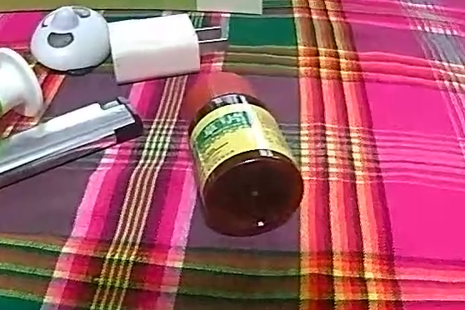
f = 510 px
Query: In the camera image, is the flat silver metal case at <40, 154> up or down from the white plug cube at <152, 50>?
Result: down
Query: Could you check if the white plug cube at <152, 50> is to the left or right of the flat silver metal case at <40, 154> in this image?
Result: right
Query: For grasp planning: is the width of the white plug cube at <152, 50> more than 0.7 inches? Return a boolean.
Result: True
